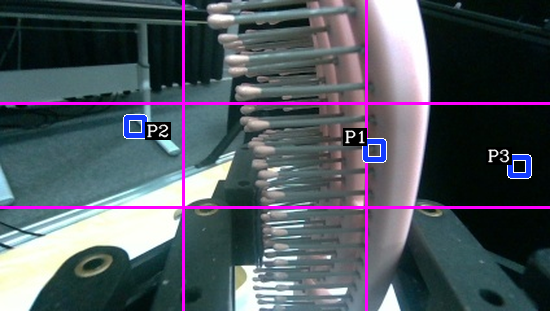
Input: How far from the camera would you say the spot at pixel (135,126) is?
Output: About 1732mm.
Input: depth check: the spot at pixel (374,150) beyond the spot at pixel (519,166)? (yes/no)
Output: No.
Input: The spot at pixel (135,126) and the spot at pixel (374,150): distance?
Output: About 1895mm.
